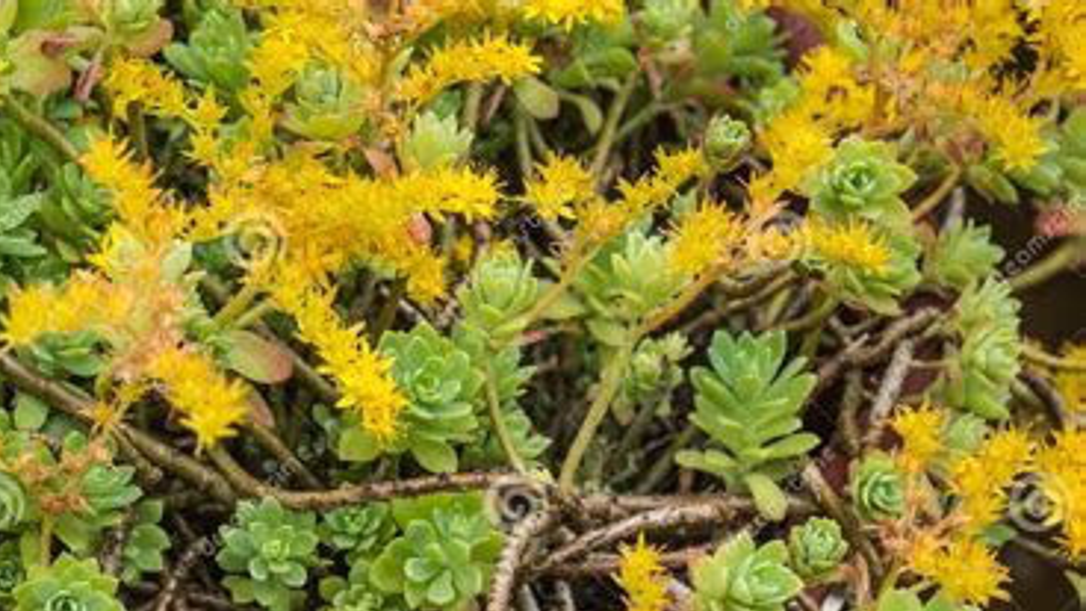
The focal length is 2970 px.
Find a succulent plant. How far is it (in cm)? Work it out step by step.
Pixel: (751, 417)
Opposite edges: (748, 332), (765, 515)
Size in pixels = √((765 − 748)² + (515 − 332)²) = 184 px
Actual size ≈ 5.0 cm
Distance from the camera = focal length × actual size ÷ size in pixels = 2970 × 5.0 ÷ 184 = 80.7 cm
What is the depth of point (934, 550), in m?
0.747
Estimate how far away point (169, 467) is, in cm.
79.2
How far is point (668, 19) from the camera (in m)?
0.822
